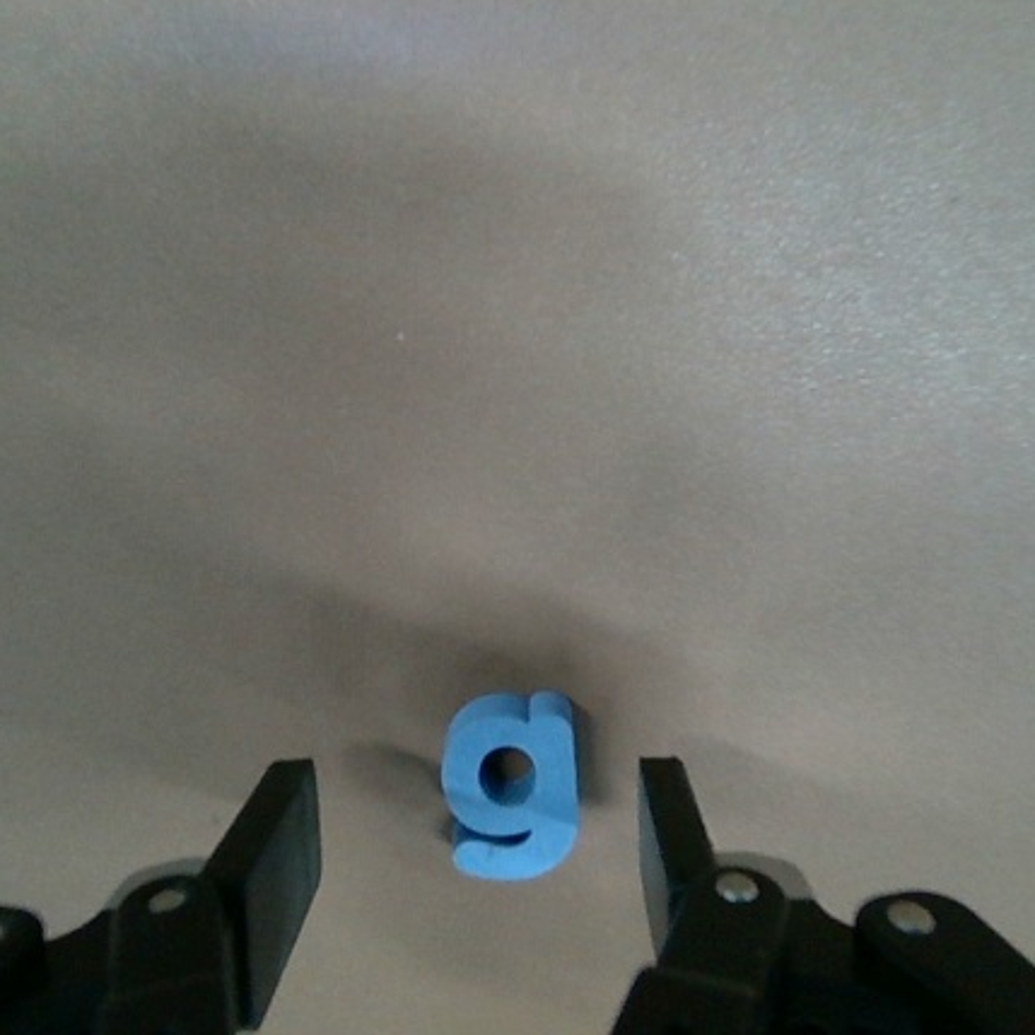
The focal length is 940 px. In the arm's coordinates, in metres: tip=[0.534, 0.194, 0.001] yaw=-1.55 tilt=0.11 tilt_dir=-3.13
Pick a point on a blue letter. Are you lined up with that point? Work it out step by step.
Blue letter: at (510, 758)
Going straight down, the gripper lands at: (477, 799)
Gap right in the image ≈ 0.006 m
Gap up in the image ≈ 0.006 m
Image right, in the arm's axes = (cos(yaw), sin(yaw)) = (cos(-1.55), sin(-1.55)) = (0.021, -1.000)
Image up, in the arm's axes = (-sin(yaw), cos(yaw)) = (1.000, 0.021)
Move = gap right × image right + gap up × image up = 0.006 × (0.021, -1.000) + 0.006 × (1.000, 0.021) = (0.006, -0.006) m
New position = tip + move = (0.534, 0.194) + (0.006, -0.006) = (0.540, 0.188) m
Distance to move = √(0.006² + (-0.006)²) = 0.008 m
Lined up (within 0.02 m)? 0.008 < 0.02, so yes
